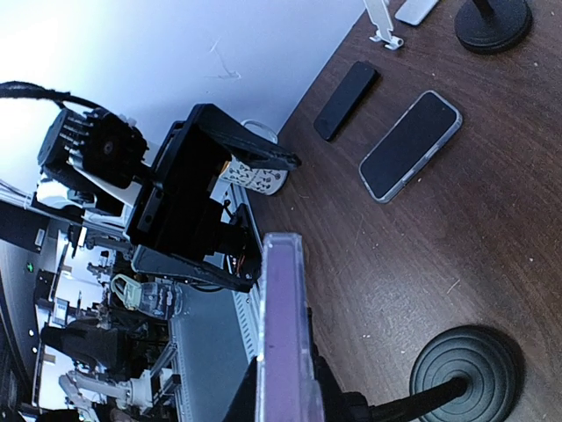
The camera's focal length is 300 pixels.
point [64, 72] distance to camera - 45.7 centimeters
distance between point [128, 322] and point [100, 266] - 86.6 centimeters
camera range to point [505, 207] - 23.2 centimeters
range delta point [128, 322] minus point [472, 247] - 282.0 centimeters
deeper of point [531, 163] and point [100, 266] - point [100, 266]
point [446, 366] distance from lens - 22.2 centimeters
